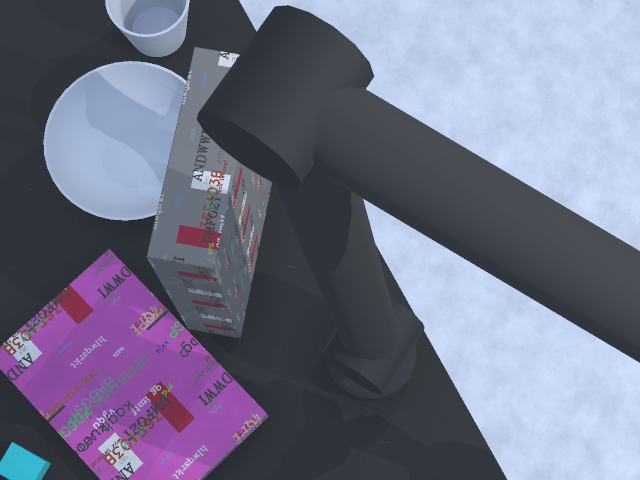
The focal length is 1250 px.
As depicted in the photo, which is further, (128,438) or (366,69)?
(128,438)

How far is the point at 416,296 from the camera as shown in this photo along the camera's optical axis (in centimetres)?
226.0

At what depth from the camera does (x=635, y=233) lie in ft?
7.505

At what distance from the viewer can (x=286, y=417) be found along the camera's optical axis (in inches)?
50.36

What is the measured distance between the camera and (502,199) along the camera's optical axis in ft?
2.238

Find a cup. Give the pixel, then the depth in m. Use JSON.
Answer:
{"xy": [151, 22], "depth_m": 1.393}

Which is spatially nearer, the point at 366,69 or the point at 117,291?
the point at 366,69

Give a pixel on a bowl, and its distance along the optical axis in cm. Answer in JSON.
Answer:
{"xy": [114, 138], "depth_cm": 135.7}

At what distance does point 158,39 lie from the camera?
4.327ft

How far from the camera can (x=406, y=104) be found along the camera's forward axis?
2.359 m

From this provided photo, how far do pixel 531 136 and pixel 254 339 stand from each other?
1176 millimetres

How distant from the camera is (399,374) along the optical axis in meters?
1.255

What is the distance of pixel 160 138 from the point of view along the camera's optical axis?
135.7cm

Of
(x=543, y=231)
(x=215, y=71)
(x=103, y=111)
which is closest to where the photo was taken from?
(x=543, y=231)

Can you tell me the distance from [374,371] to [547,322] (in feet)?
3.733

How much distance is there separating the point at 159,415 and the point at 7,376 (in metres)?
0.161

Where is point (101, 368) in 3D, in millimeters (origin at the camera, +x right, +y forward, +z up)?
(-222, 1268, -131)

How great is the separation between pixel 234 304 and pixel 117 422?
181mm

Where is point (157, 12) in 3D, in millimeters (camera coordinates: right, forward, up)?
(-182, 1396, 255)
